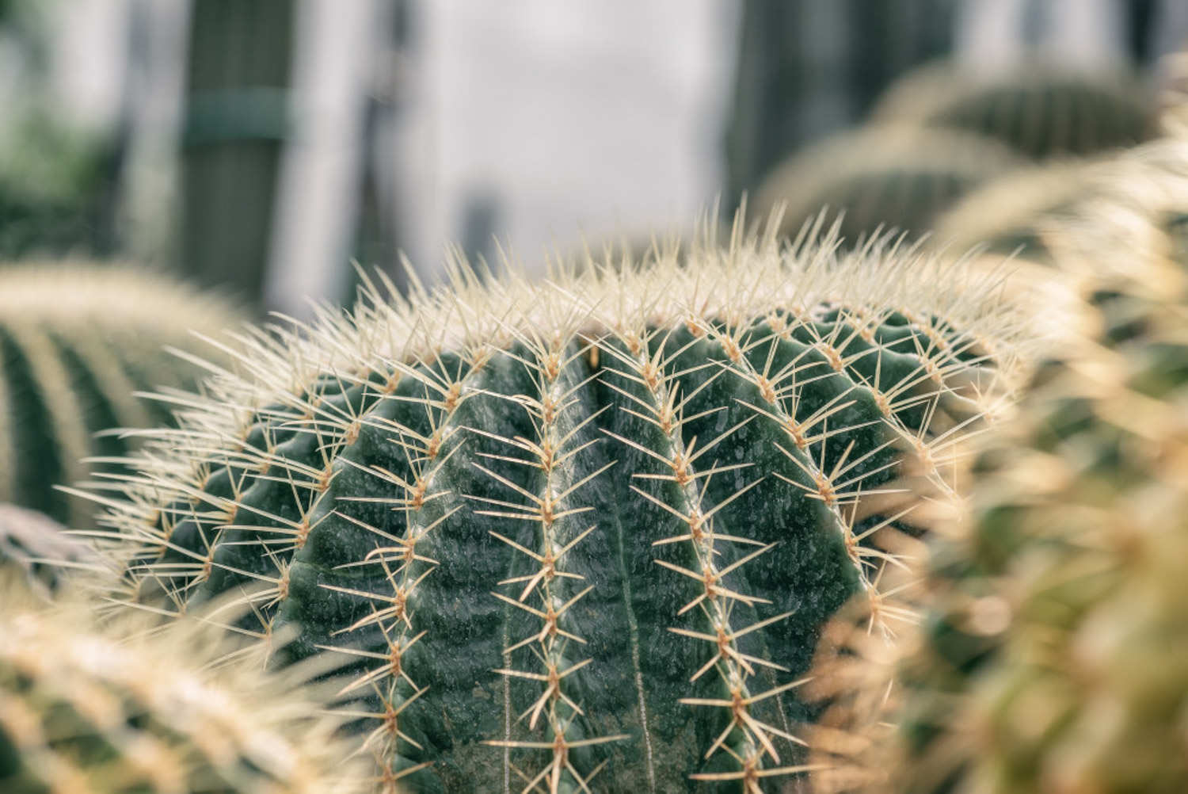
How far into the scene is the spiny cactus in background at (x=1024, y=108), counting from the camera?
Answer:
about 2.35 m
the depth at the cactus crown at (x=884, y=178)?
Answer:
about 2.07 m
